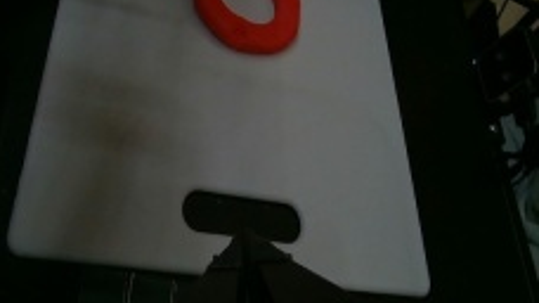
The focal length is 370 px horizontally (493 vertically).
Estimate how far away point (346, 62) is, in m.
0.315
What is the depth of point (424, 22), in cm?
35.7
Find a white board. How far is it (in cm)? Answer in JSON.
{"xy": [147, 124], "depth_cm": 25.3}
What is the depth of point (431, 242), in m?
0.281
